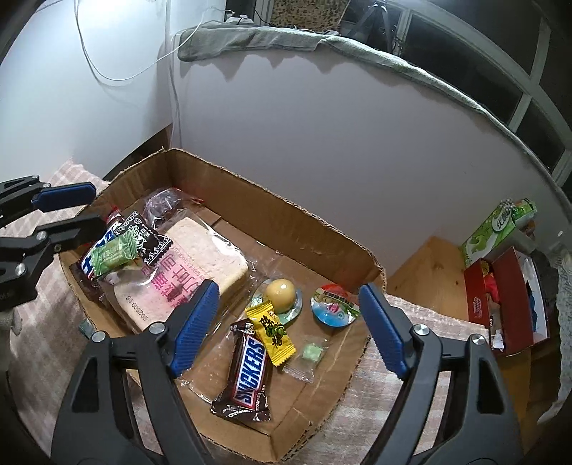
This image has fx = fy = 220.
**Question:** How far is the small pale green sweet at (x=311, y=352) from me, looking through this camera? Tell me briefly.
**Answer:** That's 5.9 in.

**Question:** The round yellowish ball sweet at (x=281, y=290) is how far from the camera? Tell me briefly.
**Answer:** The depth is 6.7 in.

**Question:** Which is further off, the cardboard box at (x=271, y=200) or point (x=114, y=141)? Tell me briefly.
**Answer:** Farther: point (x=114, y=141)

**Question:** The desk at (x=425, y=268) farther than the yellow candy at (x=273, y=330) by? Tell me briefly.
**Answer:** Roughly 18.0 in.

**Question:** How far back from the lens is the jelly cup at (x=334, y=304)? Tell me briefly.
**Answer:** Maybe 6.6 in.

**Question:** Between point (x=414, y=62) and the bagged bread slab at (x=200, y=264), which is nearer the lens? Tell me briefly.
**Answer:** The nearer one is the bagged bread slab at (x=200, y=264).

